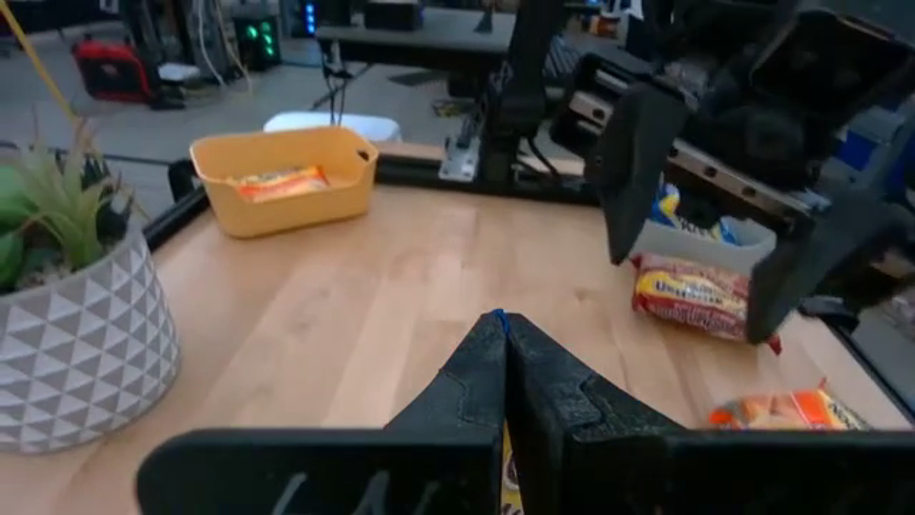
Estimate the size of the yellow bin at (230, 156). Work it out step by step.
True size ≈ 18.6 cm
Edge pixels: (205, 188), (373, 174)
Size in the image = √((373 − 205)² + (188 − 174)²) = 169 px
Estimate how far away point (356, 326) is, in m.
0.422
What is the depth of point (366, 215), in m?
0.598
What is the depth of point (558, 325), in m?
0.445
